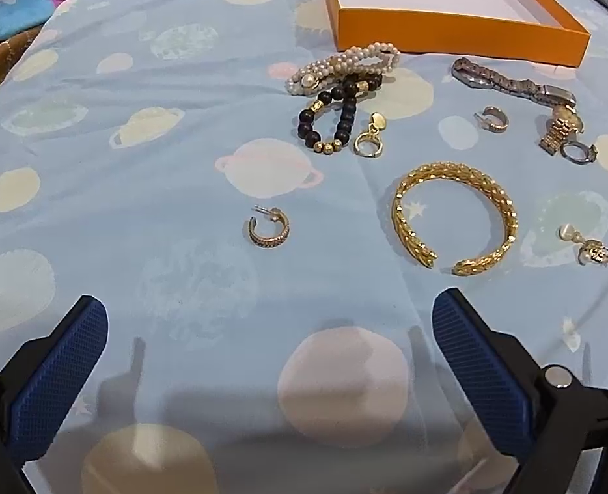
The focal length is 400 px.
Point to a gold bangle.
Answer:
(456, 218)

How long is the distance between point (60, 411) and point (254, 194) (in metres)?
0.130

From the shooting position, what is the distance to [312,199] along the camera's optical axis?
0.598 ft

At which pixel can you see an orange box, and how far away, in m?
(456,36), 0.233 m

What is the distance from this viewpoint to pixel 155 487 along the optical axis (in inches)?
4.62

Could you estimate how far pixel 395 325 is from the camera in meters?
0.151

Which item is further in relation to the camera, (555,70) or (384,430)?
(555,70)

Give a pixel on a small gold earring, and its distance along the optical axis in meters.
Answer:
[371,140], 0.201 meters

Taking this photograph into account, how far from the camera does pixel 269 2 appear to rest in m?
0.291

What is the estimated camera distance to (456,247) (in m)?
0.168

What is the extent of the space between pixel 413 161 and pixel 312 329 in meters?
0.100

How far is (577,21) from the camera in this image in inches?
9.04

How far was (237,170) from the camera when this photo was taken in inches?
7.57

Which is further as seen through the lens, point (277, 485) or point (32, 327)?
point (32, 327)

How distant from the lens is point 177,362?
143mm

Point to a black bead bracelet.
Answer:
[332,120]

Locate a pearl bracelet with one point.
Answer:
(342, 65)

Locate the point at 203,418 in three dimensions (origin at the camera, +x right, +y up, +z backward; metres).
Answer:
(-0.034, -0.063, -0.133)

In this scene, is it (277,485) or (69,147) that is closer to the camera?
(277,485)

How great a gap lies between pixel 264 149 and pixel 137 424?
0.143m

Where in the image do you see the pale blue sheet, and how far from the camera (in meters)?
[137,159], 0.197 meters

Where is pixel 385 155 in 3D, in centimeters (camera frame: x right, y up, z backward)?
(4.2, 4.5, -19.6)

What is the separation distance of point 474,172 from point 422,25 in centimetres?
11.8
